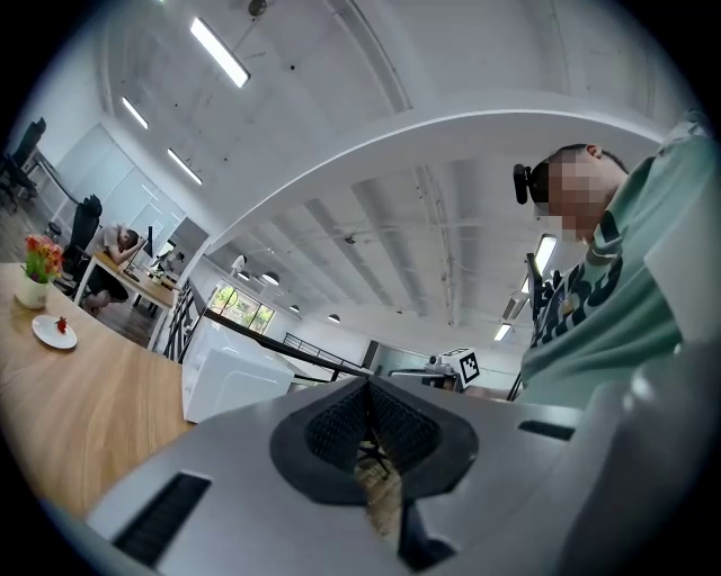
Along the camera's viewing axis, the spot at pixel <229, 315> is 6.6 meters out.
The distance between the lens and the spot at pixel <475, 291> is 3.5 meters.
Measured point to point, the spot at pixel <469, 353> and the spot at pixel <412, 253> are 3.5 meters apart.
